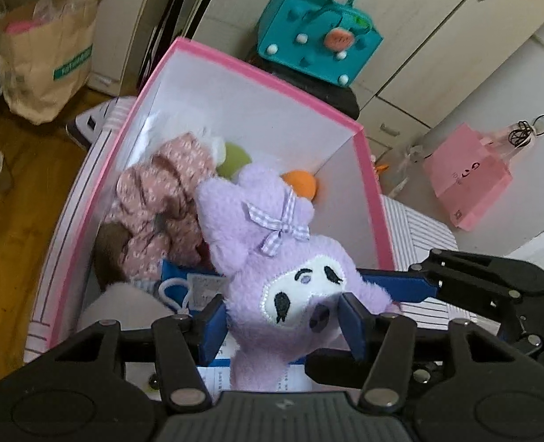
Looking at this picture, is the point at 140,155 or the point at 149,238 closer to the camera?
the point at 149,238

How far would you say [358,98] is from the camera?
3.722ft

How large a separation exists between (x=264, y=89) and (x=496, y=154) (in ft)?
3.279

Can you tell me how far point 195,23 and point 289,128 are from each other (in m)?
0.542

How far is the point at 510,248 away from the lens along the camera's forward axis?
83.1 cm

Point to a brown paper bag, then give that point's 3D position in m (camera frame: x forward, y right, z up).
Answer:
[49, 53], at (0.638, -0.590, 0.440)

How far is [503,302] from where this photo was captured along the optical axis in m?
0.143

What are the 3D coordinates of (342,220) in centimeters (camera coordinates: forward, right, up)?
(30.4, 6.6, 0.1)

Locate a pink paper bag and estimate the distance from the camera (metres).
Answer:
(469, 181), 0.971 metres

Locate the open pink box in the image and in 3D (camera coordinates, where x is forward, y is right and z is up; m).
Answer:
(259, 75), at (0.279, -0.012, 0.132)

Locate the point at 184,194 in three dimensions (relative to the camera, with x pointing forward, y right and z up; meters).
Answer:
(0.248, -0.067, 0.020)

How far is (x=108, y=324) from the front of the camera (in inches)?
3.75

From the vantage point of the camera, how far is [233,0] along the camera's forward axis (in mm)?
791

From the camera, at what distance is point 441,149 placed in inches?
43.06

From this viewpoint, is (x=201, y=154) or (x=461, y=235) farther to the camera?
(x=461, y=235)

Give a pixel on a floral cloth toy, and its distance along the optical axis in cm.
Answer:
(155, 198), 23.3 cm

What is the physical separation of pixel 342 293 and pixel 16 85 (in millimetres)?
972

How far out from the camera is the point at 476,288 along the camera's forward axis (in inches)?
6.14

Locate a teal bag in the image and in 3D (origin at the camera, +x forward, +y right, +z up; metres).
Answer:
(318, 36), at (0.743, 0.115, 0.472)

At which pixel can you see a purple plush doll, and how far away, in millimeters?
[279,261], 158 millimeters

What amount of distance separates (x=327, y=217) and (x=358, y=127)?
0.098 m

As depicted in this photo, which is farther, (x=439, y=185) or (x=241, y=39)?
(x=439, y=185)

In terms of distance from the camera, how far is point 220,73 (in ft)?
0.906
